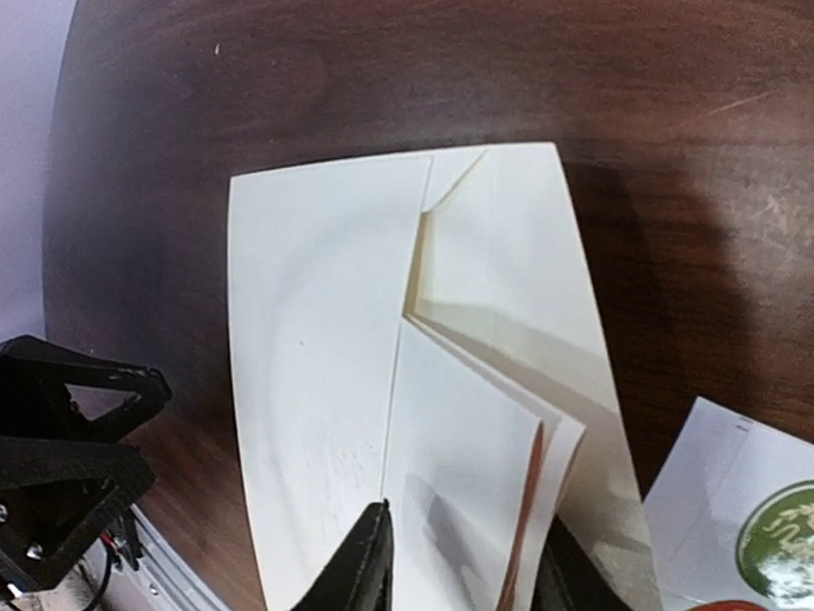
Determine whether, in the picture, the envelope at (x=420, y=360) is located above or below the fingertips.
The envelope at (x=420, y=360) appears above the fingertips in the picture.
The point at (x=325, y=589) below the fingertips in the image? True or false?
True.
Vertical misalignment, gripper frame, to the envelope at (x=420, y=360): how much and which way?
I'd say 2.1 cm up.
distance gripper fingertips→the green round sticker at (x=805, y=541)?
It's 8.0 cm.
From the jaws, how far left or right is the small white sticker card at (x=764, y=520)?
For the small white sticker card at (x=764, y=520): 6.8 cm to the right.
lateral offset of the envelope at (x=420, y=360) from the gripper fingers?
Something like 0.9 cm to the left.
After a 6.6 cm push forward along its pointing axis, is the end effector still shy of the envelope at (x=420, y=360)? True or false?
false
